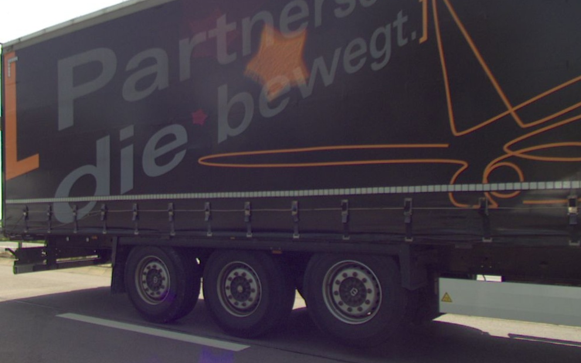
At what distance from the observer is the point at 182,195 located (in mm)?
6614

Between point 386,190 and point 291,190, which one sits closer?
point 386,190

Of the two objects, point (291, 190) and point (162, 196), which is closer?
point (291, 190)

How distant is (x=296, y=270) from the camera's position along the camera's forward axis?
6.05 meters

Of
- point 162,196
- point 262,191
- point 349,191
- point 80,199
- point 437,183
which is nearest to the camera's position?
point 437,183

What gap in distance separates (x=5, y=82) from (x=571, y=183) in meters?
7.60

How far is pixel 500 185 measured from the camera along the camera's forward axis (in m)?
4.99

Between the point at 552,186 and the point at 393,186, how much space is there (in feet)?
3.87

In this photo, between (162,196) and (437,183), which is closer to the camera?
(437,183)

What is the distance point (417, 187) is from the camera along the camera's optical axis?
531 cm

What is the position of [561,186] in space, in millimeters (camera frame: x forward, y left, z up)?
(4787, -1949, -40)

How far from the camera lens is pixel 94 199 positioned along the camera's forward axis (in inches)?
292

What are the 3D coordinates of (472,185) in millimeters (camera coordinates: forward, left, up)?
(5102, -1432, -35)

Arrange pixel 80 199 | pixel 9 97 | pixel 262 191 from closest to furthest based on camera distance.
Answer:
pixel 262 191 < pixel 80 199 < pixel 9 97

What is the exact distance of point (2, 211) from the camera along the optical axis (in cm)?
836

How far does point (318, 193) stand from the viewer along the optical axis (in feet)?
18.9

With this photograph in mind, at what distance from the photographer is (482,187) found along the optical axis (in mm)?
5067

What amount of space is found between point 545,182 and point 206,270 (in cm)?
360

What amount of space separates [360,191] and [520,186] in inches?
50.3

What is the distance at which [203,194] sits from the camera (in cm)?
646

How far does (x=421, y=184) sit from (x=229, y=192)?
6.55 feet

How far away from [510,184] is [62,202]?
560 cm

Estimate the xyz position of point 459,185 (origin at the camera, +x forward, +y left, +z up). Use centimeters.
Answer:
(514, -134, -4)
